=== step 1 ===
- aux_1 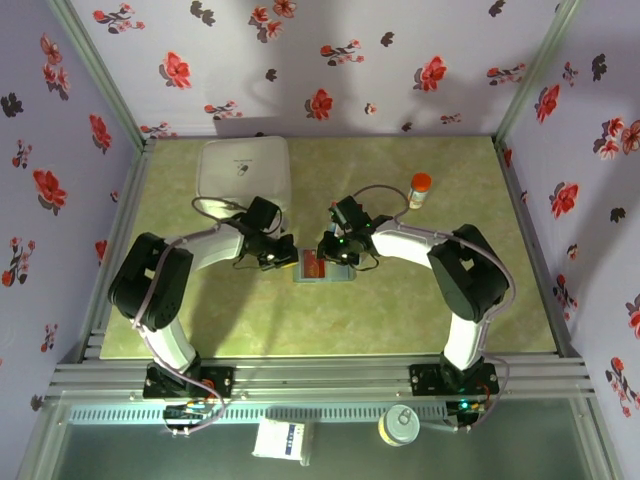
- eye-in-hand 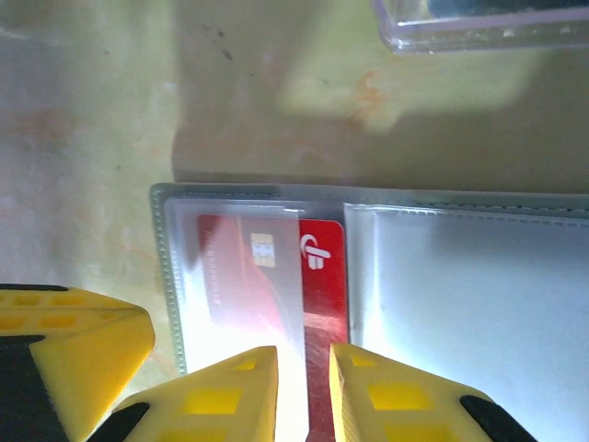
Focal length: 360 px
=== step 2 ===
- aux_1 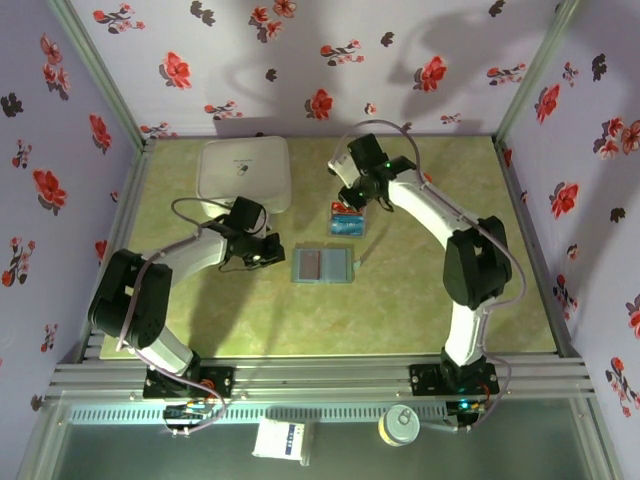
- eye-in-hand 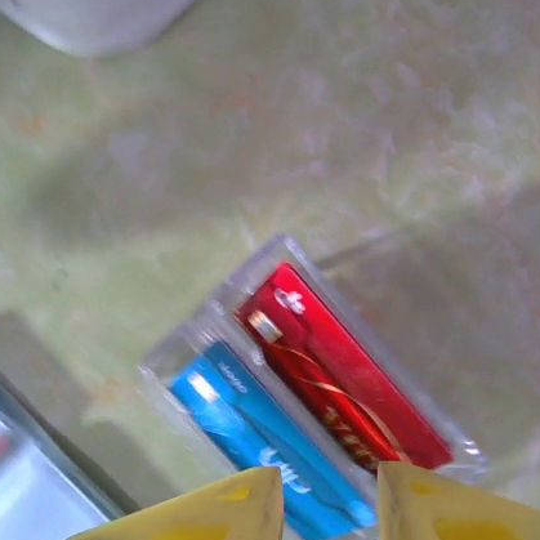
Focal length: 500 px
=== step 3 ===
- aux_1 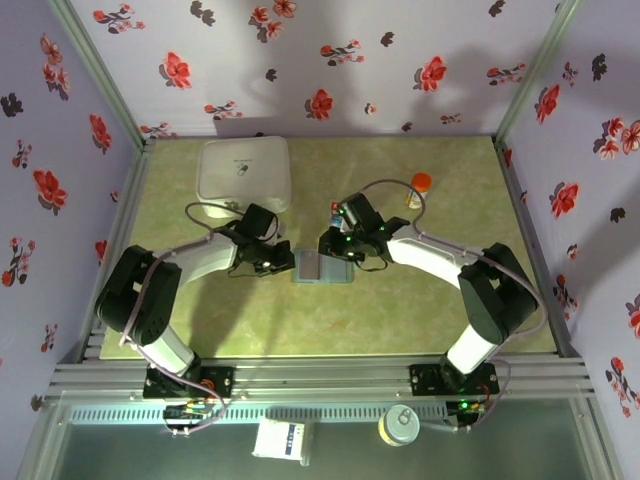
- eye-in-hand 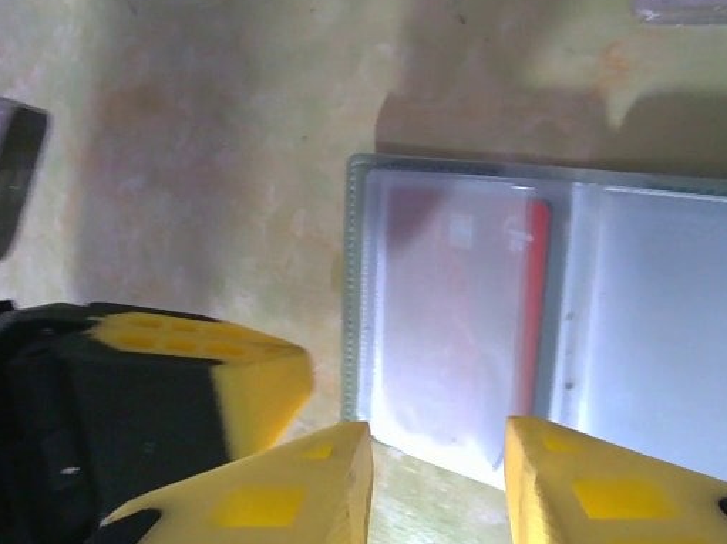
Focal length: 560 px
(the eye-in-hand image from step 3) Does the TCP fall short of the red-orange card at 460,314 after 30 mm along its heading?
yes
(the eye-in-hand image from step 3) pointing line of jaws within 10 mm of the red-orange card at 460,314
no
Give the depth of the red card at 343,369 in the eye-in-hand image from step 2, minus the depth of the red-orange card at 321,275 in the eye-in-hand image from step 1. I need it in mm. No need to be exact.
63 mm
